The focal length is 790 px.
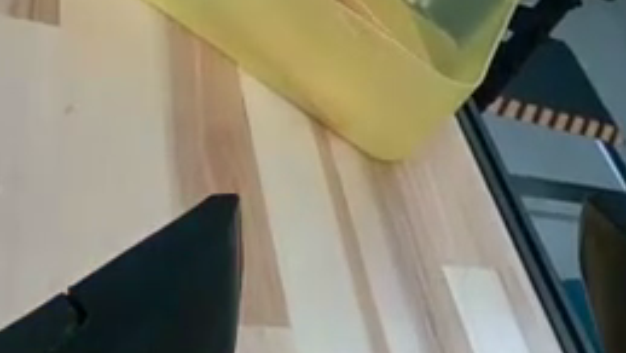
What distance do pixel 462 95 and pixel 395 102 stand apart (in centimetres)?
3.3

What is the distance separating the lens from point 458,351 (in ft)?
1.126

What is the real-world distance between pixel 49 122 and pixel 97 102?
0.086ft

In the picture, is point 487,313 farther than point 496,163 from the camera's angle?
No

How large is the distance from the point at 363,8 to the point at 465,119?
9.9 cm

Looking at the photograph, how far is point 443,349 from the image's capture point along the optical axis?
1.118 ft

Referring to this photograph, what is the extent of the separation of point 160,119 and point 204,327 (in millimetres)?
275

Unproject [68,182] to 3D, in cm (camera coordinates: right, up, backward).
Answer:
(-9.4, -0.2, -30.8)

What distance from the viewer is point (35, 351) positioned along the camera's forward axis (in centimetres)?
6.7

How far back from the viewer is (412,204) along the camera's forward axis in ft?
1.293

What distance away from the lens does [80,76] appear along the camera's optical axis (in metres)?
0.348

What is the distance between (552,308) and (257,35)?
0.650 ft

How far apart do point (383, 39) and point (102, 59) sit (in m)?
0.130

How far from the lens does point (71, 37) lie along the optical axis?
361mm

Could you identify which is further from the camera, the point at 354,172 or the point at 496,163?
the point at 496,163

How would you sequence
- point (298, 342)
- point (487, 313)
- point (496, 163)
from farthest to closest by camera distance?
point (496, 163) > point (487, 313) > point (298, 342)

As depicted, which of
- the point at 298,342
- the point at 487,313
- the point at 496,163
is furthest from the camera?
the point at 496,163

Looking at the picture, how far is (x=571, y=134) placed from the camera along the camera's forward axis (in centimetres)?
235.1

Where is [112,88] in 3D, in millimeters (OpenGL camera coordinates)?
(-90, 40, -353)

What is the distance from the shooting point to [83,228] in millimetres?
298

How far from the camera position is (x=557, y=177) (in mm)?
2160

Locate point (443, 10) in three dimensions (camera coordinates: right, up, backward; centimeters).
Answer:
(8.8, 11.2, -51.9)
